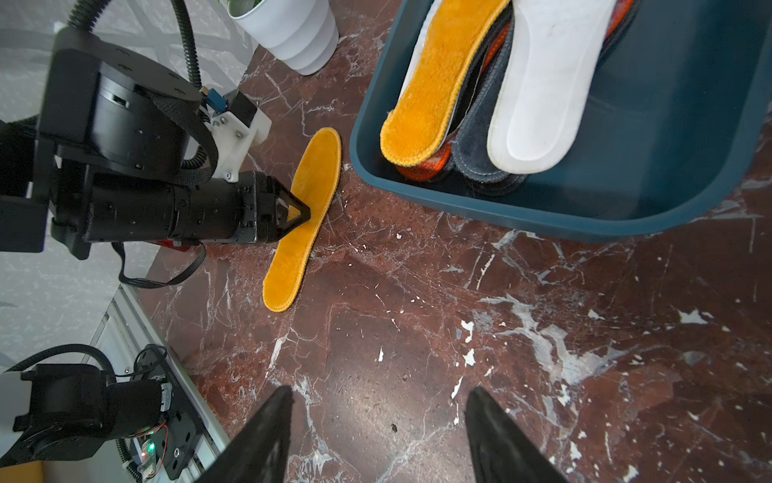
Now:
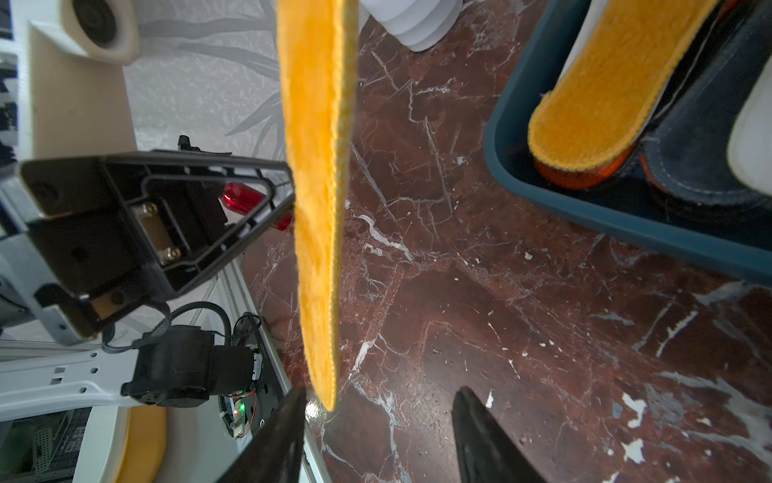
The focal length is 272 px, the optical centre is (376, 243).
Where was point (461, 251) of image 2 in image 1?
[352, 241]
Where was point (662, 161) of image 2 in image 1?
[461, 156]
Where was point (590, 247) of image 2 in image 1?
[436, 222]
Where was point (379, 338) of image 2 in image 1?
[291, 331]
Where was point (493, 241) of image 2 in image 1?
[375, 229]
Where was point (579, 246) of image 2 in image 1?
[429, 223]
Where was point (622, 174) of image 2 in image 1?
[449, 168]
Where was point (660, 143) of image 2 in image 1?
[458, 144]
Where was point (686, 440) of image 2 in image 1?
[495, 339]
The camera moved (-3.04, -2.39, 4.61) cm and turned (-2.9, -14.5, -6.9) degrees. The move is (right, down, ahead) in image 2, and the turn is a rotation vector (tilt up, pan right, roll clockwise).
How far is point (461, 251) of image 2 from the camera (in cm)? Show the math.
Match in image 1: (352, 241)
Lens distortion: small
Without the rotation = (352, 241) rotated by (2.9, 14.5, 6.9) degrees = (422, 228)
Disparity in x = 422 - 461 = -39 px
Pixels from centre = 422 - 376 = 46 px
Depth = (focal length * move right - pixels from centre * move ahead) / disparity = (272 * (-3.04) - 46 * 4.61) / (-39) = (-826.88 - 212.06) / (-39) = -1038.94 / (-39) = 26.6 cm
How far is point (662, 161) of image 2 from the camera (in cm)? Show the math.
Match in image 1: (461, 156)
Lens distortion: small
Without the rotation = (461, 156) rotated by (2.9, 14.5, 6.9) degrees = (560, 145)
Disparity in x = 560 - 662 = -102 px
Pixels from centre = 560 - 376 = 184 px
Depth = (focal length * move right - pixels from centre * move ahead) / disparity = (272 * (-3.04) - 184 * 4.61) / (-102) = (-826.88 - 848.24) / (-102) = -1675.12 / (-102) = 16.4 cm
